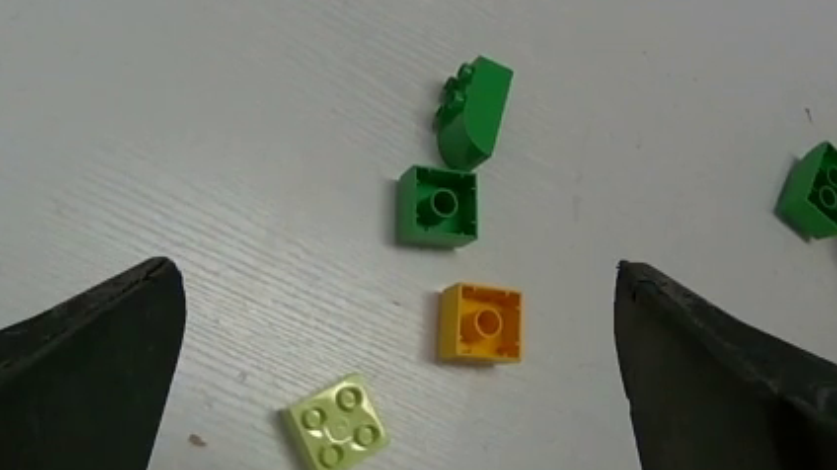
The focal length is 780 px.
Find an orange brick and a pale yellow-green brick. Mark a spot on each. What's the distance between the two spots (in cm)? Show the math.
Orange brick: pixel (484, 322), depth ~ 35.0 cm
Pale yellow-green brick: pixel (334, 427), depth ~ 30.5 cm
Offset across the image ~ 7.1 cm
Depth offset = 35.0 - 30.5 = 4.5 cm
Straight-line distance = sqrt(offset across the image**2 + depth offset**2) = sqrt(7.1**2 + 4.5**2) = 8.4 cm
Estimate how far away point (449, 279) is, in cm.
36.3
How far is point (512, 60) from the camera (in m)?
0.413
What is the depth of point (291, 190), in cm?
34.7
